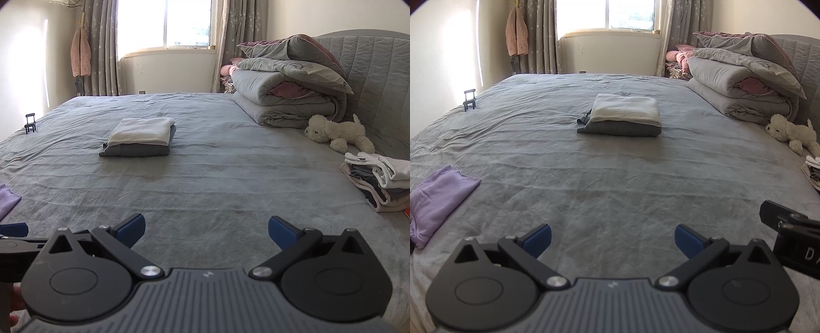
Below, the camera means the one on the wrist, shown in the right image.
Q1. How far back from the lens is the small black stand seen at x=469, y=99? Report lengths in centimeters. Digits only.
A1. 78.3

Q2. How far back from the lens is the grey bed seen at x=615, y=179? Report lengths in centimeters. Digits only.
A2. 34.9

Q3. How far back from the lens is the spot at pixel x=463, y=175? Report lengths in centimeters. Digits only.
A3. 33.5

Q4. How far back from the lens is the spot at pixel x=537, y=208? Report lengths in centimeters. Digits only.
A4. 28.7

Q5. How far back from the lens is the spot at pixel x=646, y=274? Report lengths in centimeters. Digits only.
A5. 20.9

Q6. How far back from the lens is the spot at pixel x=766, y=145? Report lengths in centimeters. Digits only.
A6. 51.5

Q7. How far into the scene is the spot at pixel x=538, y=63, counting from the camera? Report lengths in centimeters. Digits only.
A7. 206.3

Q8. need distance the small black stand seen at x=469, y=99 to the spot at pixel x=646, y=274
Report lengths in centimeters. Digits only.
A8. 116.6

